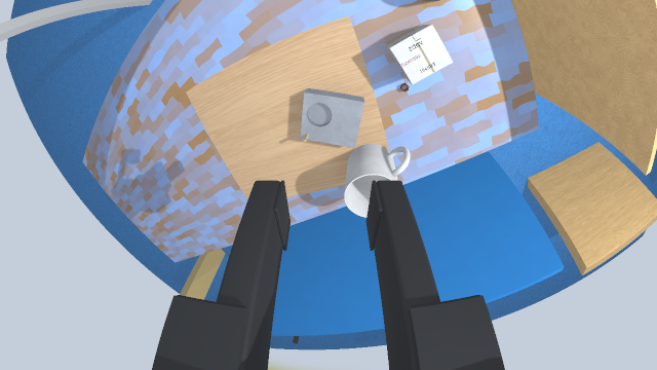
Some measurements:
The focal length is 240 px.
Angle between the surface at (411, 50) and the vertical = 90°
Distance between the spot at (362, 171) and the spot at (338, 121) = 9.2 cm
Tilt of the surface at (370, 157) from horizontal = 90°
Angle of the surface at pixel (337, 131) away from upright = 90°
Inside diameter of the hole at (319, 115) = 4.2 cm
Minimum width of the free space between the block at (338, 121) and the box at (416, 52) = 7.8 cm
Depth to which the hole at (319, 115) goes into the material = 1.0 cm
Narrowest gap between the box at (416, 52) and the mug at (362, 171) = 10.8 cm
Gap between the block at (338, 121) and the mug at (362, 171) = 1.4 cm
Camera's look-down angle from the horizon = 53°
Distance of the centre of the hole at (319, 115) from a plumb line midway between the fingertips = 8.6 cm
